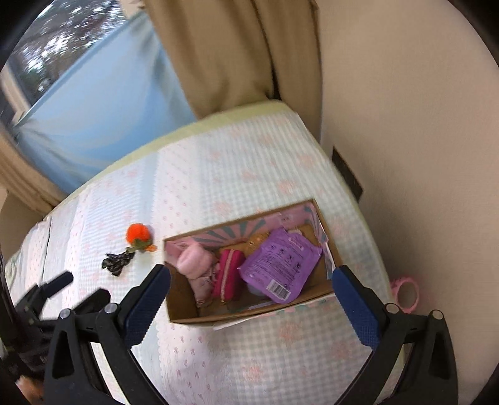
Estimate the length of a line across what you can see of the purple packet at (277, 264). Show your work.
Actual size: about 10.3 cm
Opposite edges: (256, 249), (305, 283)
Size in the image = sqrt((305 - 256)^2 + (283 - 249)^2) = 60 px
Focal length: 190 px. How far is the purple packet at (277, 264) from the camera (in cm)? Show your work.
Distance from the camera = focal length * actual size / size in the image = 190 * 10.3 / 60 = 32.6 cm
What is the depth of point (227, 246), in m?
0.412
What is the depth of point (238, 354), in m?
0.303
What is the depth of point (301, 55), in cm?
50.3
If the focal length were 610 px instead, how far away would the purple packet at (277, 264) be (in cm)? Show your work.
Distance from the camera = focal length * actual size / size in the image = 610 * 10.3 / 60 = 104.7 cm
